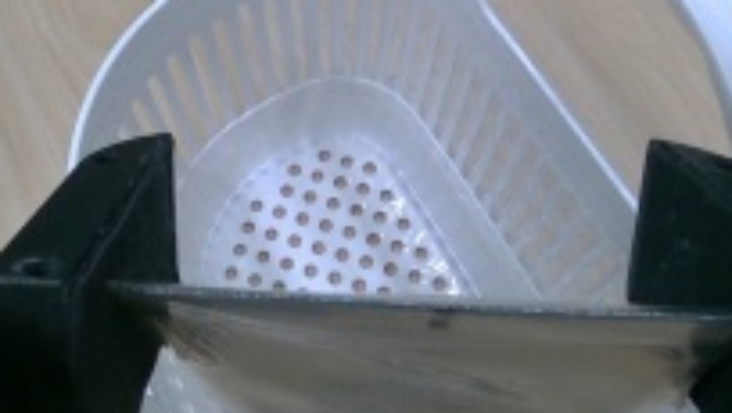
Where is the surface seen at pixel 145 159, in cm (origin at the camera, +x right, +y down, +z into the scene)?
(-2.7, -0.6, 9.4)

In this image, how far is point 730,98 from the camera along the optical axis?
0.128 m

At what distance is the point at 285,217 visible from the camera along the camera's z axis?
27.0 centimetres

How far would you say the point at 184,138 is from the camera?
0.232 metres

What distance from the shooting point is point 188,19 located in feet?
0.642

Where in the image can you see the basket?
(360,184)

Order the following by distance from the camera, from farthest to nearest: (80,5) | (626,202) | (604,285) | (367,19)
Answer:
(80,5) → (367,19) → (604,285) → (626,202)

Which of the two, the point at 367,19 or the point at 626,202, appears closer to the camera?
the point at 626,202

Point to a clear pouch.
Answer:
(414, 389)

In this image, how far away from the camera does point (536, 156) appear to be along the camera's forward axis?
19.9 centimetres

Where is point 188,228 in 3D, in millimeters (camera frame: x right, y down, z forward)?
(-59, 7, 259)

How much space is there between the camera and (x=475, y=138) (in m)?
0.226

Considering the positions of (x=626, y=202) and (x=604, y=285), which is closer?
(x=626, y=202)

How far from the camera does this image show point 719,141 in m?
0.294

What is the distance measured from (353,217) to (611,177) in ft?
0.375

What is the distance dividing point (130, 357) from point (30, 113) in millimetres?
233

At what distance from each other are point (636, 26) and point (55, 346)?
290mm

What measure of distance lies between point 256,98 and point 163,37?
0.197 ft

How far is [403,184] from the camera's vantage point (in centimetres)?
27.5
